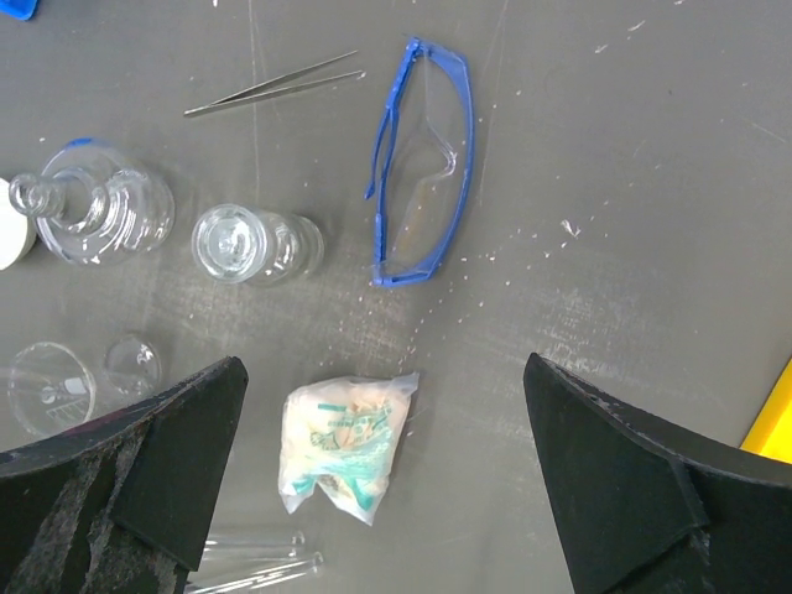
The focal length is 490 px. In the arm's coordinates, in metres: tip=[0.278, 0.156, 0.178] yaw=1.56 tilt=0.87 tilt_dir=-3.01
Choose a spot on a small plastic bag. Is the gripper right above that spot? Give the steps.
Small plastic bag: pixel (344, 421)
Spot straight below the gripper: (428, 328)
Offset right in the picture ≈ -0.048 m
Offset up in the picture ≈ -0.057 m
Picture right, in the arm's axes = (cos(yaw), sin(yaw)) = (cos(1.56), sin(1.56)) = (0.011, 1.000)
Picture up, in the arm's axes = (-sin(yaw), cos(yaw)) = (-1.000, 0.011)
Move = offset right · picture right + offset up · picture up = -0.048 · (0.011, 1.000) + (-0.057) · (-1.000, 0.011) = (0.056, -0.049) m
Goal = tip + move = (0.278, 0.156) + (0.056, -0.049) = (0.334, 0.107) m
Distance to move = √(0.056² + (-0.049)²) = 0.074 m
Lined up (within 0.02 m)? 0.074 ≥ 0.02, so no
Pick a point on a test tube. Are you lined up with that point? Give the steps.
Test tube: pixel (287, 574)
Spot straight below the gripper: (428, 328)
Offset right in the picture ≈ -0.098 m
Offset up in the picture ≈ -0.177 m
Picture right, in the arm's axes = (cos(yaw), sin(yaw)) = (cos(1.56), sin(1.56)) = (0.011, 1.000)
Picture up, in the arm's axes = (-sin(yaw), cos(yaw)) = (-1.000, 0.011)
Move = offset right · picture right + offset up · picture up = -0.098 · (0.011, 1.000) + (-0.177) · (-1.000, 0.011) = (0.176, -0.100) m
Goal = tip + move = (0.278, 0.156) + (0.176, -0.100) = (0.454, 0.056) m
Distance to move = √(0.176² + (-0.100)²) = 0.202 m
Lined up (within 0.02 m)? 0.202 ≥ 0.02, so no
